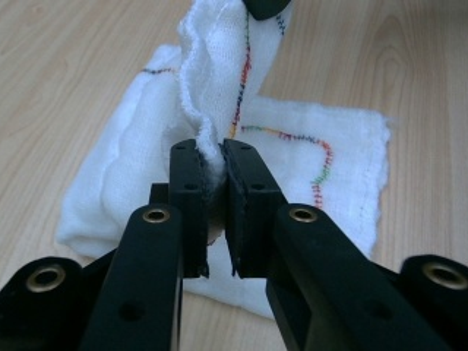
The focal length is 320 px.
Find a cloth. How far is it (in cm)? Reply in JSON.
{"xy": [192, 98], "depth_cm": 9.7}
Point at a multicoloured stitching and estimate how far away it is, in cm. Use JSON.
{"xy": [284, 135], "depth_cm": 20.0}
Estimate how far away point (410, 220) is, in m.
0.167
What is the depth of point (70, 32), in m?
0.272
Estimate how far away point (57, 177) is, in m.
0.199
